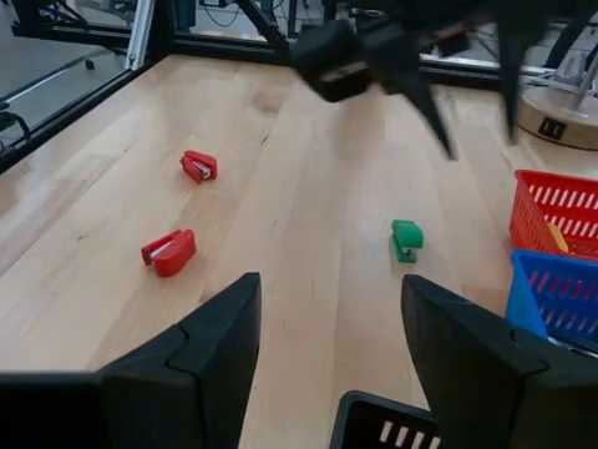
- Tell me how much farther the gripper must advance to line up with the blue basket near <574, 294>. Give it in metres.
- 0.129 metres more.
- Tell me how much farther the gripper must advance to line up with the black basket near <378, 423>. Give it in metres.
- 0.034 metres more.
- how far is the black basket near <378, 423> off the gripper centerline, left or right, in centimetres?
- About 2.4 centimetres to the right, I think.
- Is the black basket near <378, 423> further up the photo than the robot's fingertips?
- No.
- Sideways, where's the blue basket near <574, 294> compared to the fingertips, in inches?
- 6.6 inches to the right, roughly.
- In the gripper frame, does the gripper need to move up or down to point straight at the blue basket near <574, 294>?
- The gripper should go down.
